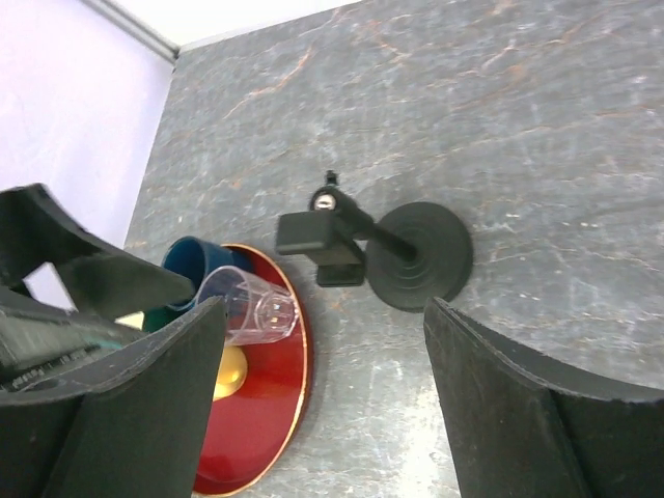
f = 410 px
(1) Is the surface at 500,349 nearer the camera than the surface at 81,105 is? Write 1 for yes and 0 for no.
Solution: 1
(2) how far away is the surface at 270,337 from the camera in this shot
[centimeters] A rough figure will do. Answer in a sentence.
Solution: The camera is separated from the surface at 270,337 by 46 cm.
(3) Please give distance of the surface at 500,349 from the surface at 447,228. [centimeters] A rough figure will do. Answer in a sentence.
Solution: Measured in 3D, the distance from the surface at 500,349 to the surface at 447,228 is 31 cm.
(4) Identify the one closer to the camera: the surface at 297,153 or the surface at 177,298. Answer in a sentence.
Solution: Of the surface at 177,298 and the surface at 297,153, the one nearer the lens is the surface at 177,298.
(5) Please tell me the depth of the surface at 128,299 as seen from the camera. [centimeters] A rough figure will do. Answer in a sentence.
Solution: In camera coordinates, the surface at 128,299 has a depth of 27 cm.
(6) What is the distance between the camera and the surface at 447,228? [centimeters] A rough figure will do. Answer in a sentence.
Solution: Seen from the camera, the surface at 447,228 lies at a depth of 39 cm.
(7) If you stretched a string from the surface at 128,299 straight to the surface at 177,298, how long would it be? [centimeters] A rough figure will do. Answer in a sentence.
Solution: The actual distance between the surface at 128,299 and the surface at 177,298 is close to 3 cm.
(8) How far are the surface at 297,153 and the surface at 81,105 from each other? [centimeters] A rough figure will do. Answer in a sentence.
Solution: The direct distance between the surface at 297,153 and the surface at 81,105 works out to 45 cm.
